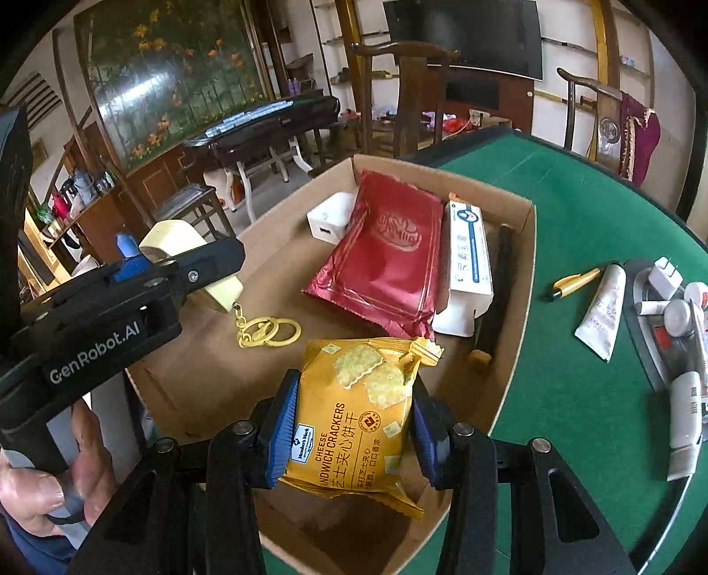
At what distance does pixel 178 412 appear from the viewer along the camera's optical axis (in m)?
0.145

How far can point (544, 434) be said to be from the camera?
11.5cm

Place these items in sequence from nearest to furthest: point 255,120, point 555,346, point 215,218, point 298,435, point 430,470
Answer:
point 430,470 → point 298,435 → point 555,346 → point 255,120 → point 215,218

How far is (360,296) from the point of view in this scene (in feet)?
0.506

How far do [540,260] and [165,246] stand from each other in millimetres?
274

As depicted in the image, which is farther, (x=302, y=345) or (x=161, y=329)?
(x=302, y=345)

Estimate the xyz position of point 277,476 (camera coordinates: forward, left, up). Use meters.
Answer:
(0.070, 0.022, -0.052)

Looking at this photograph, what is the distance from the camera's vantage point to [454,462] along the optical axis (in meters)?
0.066

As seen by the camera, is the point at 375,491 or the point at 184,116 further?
the point at 184,116

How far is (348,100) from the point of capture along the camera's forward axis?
89.23 inches

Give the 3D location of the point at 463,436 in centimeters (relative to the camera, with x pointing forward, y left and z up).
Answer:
(7.1, -3.4, -3.9)

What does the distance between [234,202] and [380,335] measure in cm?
225.9

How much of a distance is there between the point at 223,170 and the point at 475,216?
2165mm

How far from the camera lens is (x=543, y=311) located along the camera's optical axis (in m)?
0.166

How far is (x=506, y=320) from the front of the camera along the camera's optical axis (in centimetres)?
15.2

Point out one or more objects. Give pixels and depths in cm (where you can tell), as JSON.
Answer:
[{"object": "cardboard box", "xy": [522, 248]}, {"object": "pen", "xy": [575, 283], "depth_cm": 16.6}, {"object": "green table", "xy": [575, 186]}, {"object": "white carton", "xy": [469, 261], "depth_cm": 17.3}, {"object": "red foil packet", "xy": [385, 261], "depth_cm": 16.5}, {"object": "yellow cracker packet", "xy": [354, 416], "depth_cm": 9.3}]

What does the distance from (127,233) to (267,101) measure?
205.4 centimetres

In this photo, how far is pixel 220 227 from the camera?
1.676 metres
